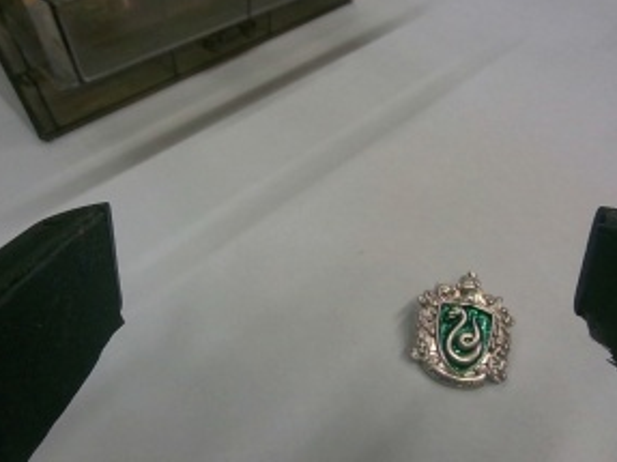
Q1. distance camera the small metal crest badge
I need it in centimetres. Number only.
A1. 16.2

Q2. Any idea how wide the small metal crest badge is, in centimetres? Number only.
A2. 3.3

